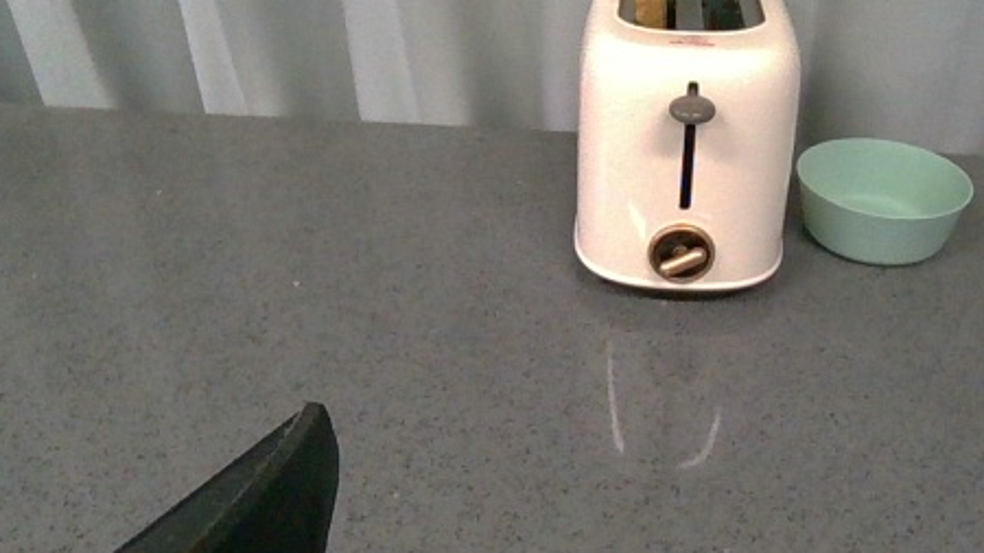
The lateral correction needed for the cream toaster at (689,103) is to the right.
